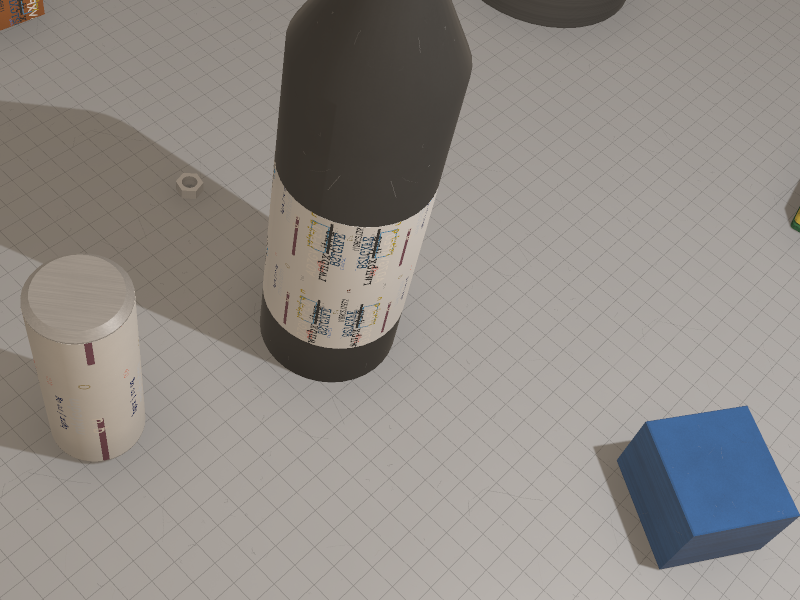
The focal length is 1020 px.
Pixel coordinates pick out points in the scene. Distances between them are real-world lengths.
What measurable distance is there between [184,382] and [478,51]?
388mm

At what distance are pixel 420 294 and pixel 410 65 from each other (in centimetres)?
26.5

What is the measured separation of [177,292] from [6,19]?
0.897 feet

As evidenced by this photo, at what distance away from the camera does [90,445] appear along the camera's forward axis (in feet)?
1.844

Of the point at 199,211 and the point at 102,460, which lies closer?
the point at 102,460

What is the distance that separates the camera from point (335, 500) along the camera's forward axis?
1.947 feet

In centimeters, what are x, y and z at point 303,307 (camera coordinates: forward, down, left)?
(57.9, 0.4, 5.5)

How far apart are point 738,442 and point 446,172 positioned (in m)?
0.289

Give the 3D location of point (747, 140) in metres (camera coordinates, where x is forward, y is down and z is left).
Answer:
(0.831, -0.130, -0.283)

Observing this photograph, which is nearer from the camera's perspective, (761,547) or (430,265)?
(761,547)

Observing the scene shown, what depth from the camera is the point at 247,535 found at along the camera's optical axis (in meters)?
0.573

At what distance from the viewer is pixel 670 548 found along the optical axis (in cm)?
58.5

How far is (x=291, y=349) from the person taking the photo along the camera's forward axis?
61.9cm

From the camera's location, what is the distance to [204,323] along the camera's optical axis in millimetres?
648

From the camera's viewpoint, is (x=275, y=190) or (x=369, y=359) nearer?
(x=275, y=190)

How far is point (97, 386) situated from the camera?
51.3 cm

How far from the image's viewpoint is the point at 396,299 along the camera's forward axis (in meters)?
0.590

